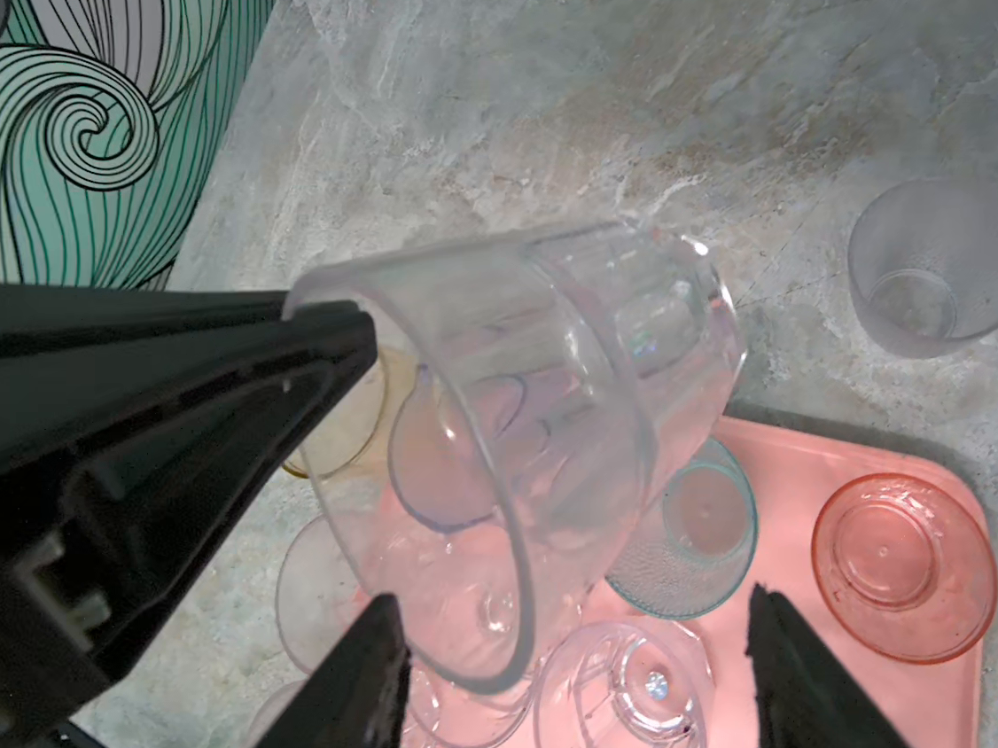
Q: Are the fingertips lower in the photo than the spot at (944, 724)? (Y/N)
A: N
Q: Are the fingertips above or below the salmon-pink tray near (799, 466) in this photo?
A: below
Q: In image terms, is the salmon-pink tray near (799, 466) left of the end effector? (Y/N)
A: N
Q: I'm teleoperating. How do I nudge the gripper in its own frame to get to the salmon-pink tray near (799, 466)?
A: 5.5 inches to the right, 6.4 inches down and 8.5 inches forward
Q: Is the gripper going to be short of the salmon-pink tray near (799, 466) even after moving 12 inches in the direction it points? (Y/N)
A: N
